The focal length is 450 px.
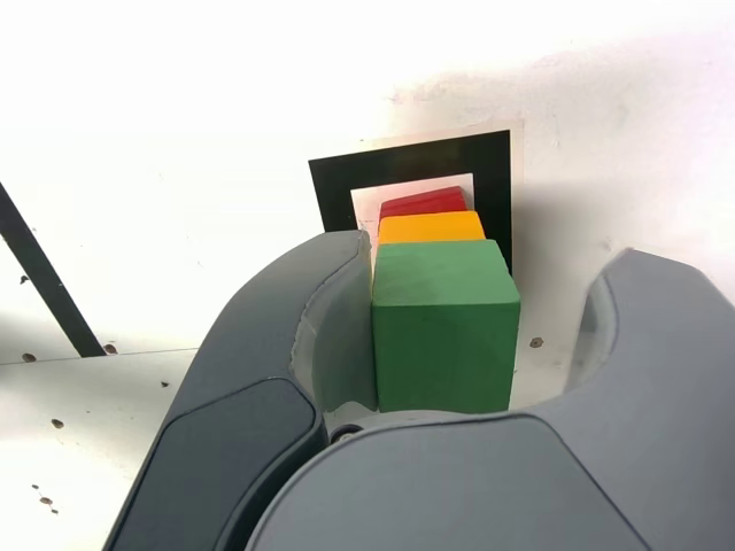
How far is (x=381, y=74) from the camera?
200 millimetres

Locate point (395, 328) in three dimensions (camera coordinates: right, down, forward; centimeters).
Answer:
(0.8, 1.4, 11.6)

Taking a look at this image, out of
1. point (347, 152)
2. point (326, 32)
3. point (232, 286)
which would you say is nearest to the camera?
point (326, 32)

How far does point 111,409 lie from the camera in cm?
33.1

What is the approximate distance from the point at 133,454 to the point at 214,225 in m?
0.229

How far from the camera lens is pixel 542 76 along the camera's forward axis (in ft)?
0.642

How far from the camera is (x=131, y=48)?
0.203 metres

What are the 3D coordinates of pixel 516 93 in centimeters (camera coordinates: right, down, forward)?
(6.8, -8.2, 20.0)

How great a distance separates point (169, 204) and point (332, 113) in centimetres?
10.3

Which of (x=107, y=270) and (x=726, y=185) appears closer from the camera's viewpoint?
(x=726, y=185)

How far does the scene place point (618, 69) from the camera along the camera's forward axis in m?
0.192

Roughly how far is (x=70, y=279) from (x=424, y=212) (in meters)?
0.220

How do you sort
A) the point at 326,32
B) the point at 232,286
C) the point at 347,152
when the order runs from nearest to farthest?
the point at 326,32 → the point at 347,152 → the point at 232,286

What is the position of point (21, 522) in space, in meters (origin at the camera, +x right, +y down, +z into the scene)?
(-0.328, 0.236, 0.427)

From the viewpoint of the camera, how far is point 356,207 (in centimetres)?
23.4

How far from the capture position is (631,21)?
0.599ft

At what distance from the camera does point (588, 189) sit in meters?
0.220

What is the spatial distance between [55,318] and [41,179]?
0.323 ft

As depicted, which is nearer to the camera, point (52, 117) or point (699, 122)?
point (699, 122)

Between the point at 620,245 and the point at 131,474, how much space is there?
402mm

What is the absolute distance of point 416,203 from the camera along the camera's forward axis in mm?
218

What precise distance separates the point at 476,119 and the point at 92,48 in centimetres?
18.0
